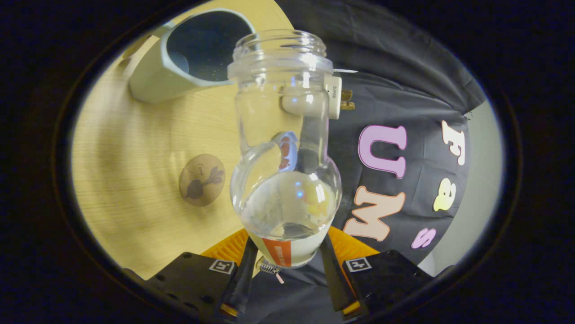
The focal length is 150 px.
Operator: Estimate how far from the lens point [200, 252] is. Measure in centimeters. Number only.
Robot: 23.0
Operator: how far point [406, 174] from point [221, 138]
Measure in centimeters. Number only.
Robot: 90.8
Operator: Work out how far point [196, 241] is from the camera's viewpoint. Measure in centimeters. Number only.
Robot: 22.4
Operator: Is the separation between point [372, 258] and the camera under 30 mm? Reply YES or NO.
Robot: NO
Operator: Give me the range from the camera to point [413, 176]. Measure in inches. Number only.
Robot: 25.5
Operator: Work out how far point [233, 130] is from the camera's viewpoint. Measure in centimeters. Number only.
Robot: 28.3
